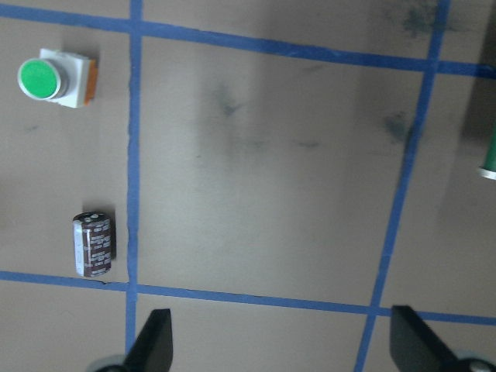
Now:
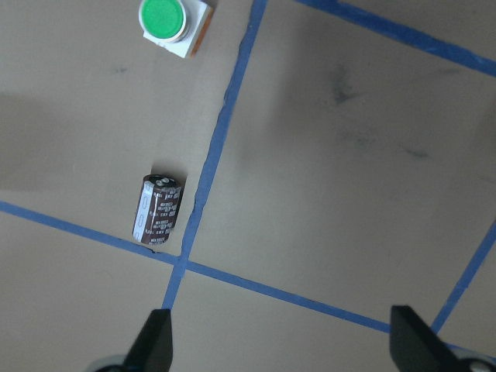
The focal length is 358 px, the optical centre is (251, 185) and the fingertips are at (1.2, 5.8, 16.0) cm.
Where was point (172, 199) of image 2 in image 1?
[103, 231]
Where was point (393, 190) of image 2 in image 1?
[298, 181]
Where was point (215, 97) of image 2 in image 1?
[120, 134]
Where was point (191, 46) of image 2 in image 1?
[80, 97]
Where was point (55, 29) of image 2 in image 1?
out of view
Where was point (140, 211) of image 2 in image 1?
[76, 248]
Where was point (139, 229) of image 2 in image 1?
[79, 264]
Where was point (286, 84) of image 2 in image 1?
[178, 109]
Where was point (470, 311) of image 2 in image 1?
[402, 274]
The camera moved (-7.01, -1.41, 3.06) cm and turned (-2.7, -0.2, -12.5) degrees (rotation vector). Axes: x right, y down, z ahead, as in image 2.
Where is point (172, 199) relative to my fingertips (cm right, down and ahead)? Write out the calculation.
Same point in image 1: (103, 231)
Lens distortion: small
Without the rotation = (103, 231) rotated by (2.7, 0.2, 12.5) degrees = (100, 181)
Parallax in x = 100 − 172 = -72 px
Pixels from centre = 100 − 251 = -151 px
Depth = (focal length × move right − pixels from centre × move ahead) ÷ parallax = (358 × (-7.01) − (-151) × 3.06) ÷ (-72) = (-2509.58 − (-462.06)) ÷ (-72) = -2047.52 ÷ (-72) = 28.4 cm
Right of the camera = (x − centre x) × depth ÷ focal length = (172 − 251) × 28.4 ÷ 358 = -6.3 cm
Down from the camera = (y − centre y) × depth ÷ focal length = (199 − 185) × 28.4 ÷ 358 = 1.1 cm
From the fingertips = (right, down, depth) − fingertips = (-6.3, 1.1, 28.4) − (1.2, 5.8, 16.0) = (-7.5, -4.7, 12.4) cm
Between the fingers? no
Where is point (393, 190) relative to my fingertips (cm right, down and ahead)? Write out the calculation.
Same point in image 1: (298, 181)
Lens distortion: small
Without the rotation = (298, 181) rotated by (2.7, 0.2, 12.5) degrees = (301, 175)
Parallax in x = 301 − 393 = -92 px
Pixels from centre = 301 − 251 = 50 px
Depth = (focal length × move right − pixels from centre × move ahead) ÷ parallax = (358 × (-7.01) − 50 × 3.06) ÷ (-92) = (-2509.58 − 153) ÷ (-92) = -2662.58 ÷ (-92) = 28.9 cm
Right of the camera = (x − centre x) × depth ÷ focal length = (393 − 251) × 28.9 ÷ 358 = 11.5 cm
Down from the camera = (y − centre y) × depth ÷ focal length = (190 − 185) × 28.9 ÷ 358 = 0.4 cm
From the fingertips = (right, down, depth) − fingertips = (11.5, 0.4, 28.9) − (1.2, 5.8, 16.0) = (10.3, -5.4, 12.9) cm
Between the fingers? no
